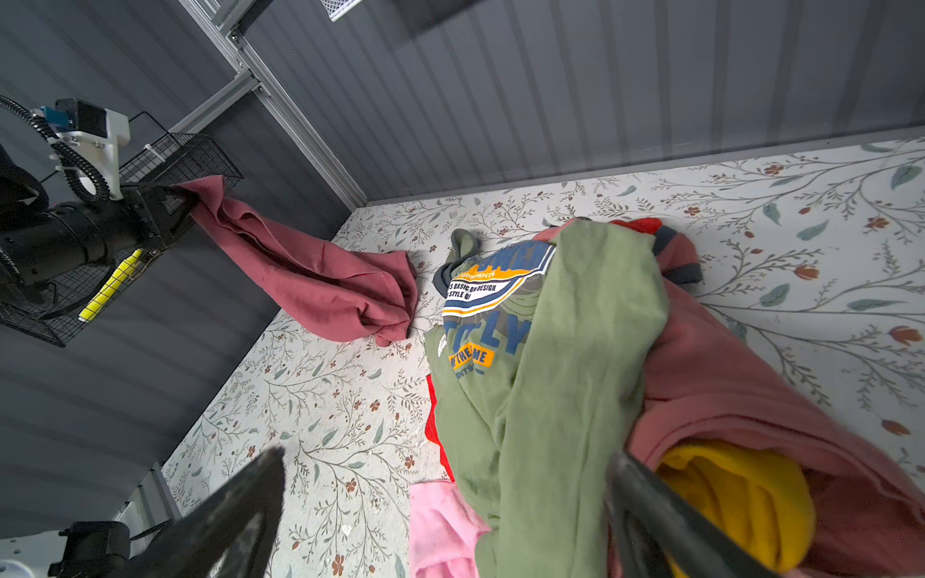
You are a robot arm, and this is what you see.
Could you estimate how far the yellow cloth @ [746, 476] is from the fingertips of the gripper? [inches] Answer: 6.5 inches.
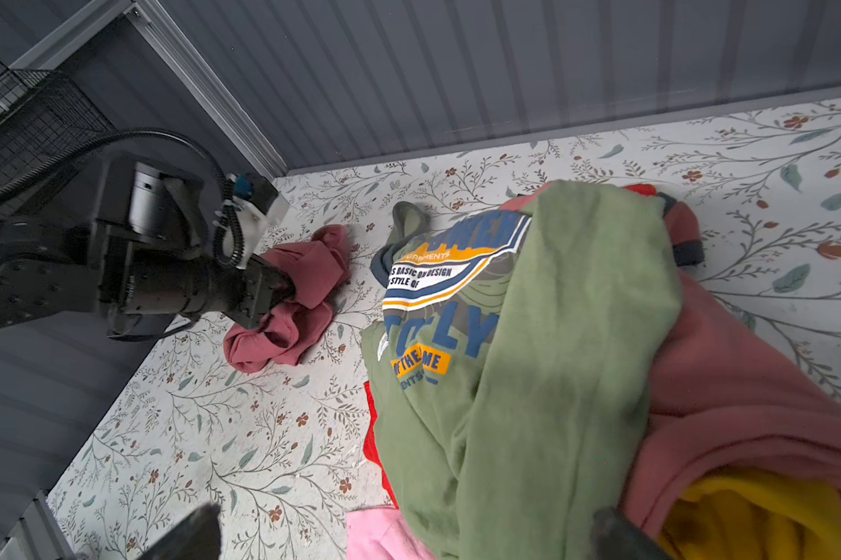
Could you estimate how far the yellow cloth @ [759, 531] is from the fingertips of the gripper? [inches] Answer: 7.5 inches.
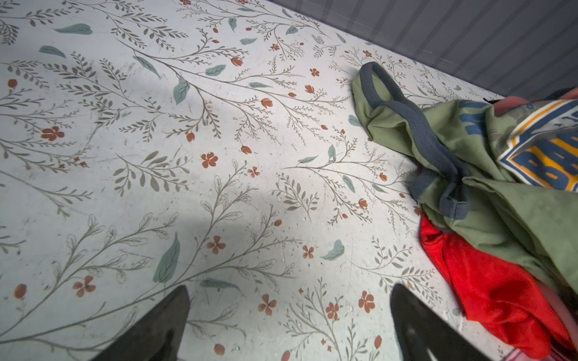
Could you estimate how far the red cloth @ [496, 290] is from the fingertips of the gripper? [inches] Answer: 9.4 inches.
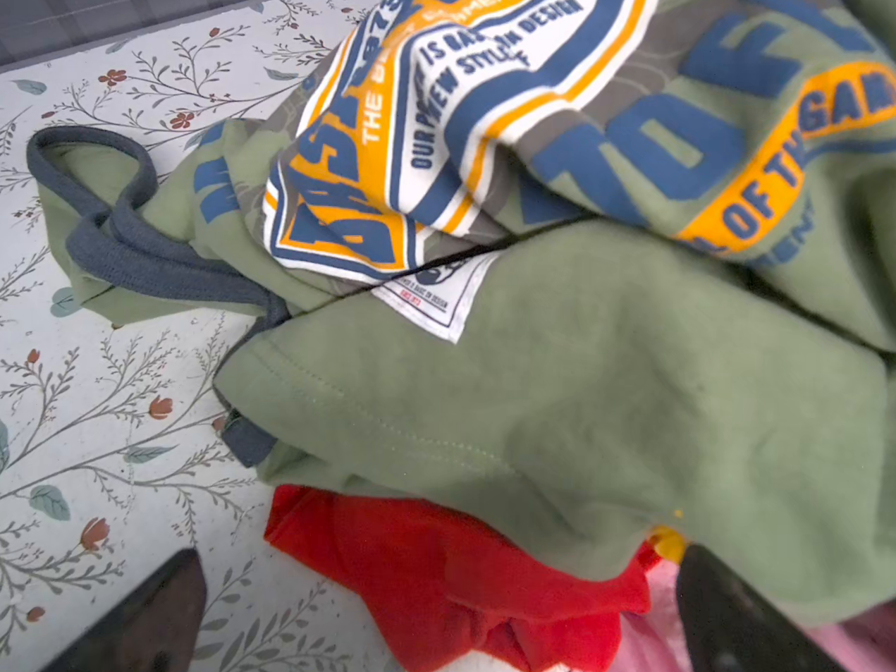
Could you estimate how far the red cloth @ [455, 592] is from the fingertips of the gripper? [inches] Answer: 2.7 inches.
